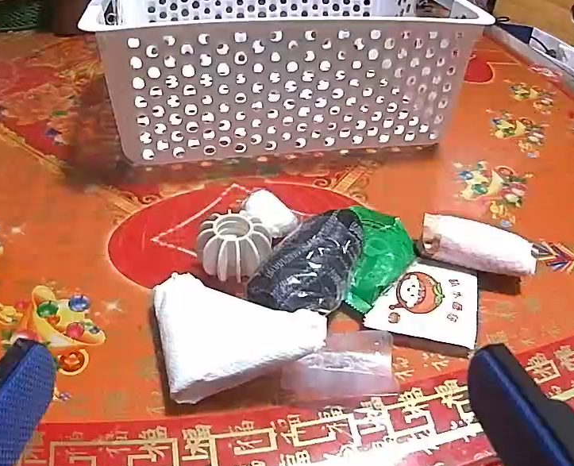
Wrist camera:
[request] Next: the white perforated basket at (283,75) or the ribbed white ball at (235,244), which is closer to the camera?
[reply] ribbed white ball
[request] Next: the white rolled towel at (481,244) or the folded white cloth at (231,336), which is closer to the camera?
[reply] folded white cloth
[request] Next: the green packet at (382,253) or the point at (454,209), which is closer to the camera?
[reply] green packet at (382,253)
[request] Next: the printed white pouch at (429,305) or the point at (414,444), which is closer to the camera?
[reply] point at (414,444)
[request] Next: the point at (112,72) or the point at (497,129), which is closer to the camera?
[reply] point at (112,72)
